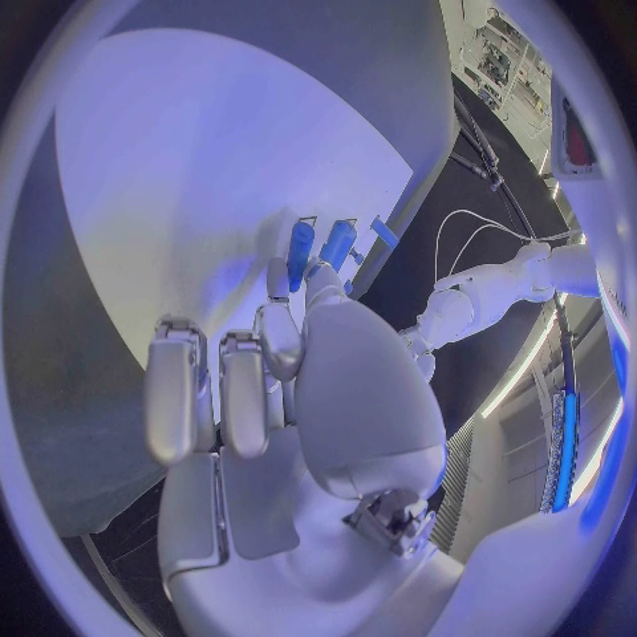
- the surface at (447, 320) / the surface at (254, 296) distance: 35.1 cm
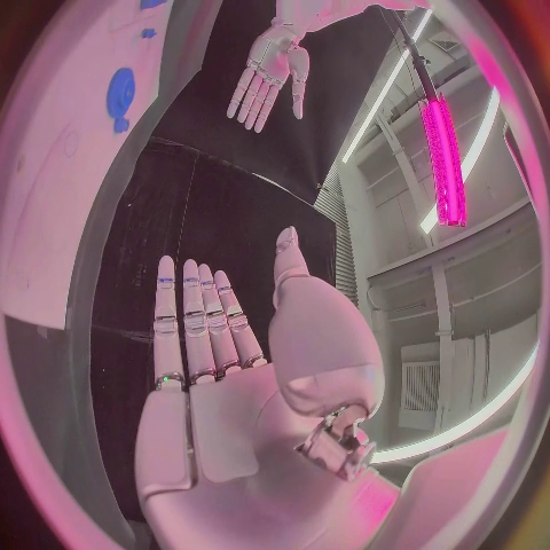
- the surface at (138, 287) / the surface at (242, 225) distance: 57.8 cm
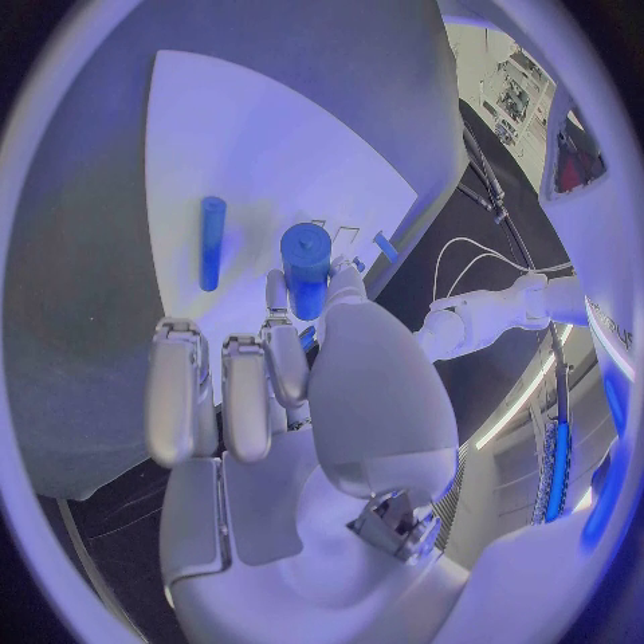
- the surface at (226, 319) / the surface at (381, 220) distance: 24.0 cm
